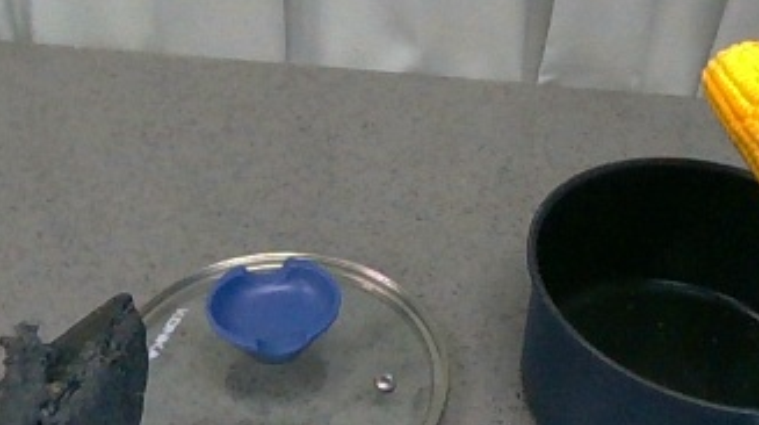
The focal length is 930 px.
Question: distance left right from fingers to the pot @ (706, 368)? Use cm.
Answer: That's 12.8 cm right.

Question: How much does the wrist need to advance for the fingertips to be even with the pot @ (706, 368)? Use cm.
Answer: It's 28.0 cm.

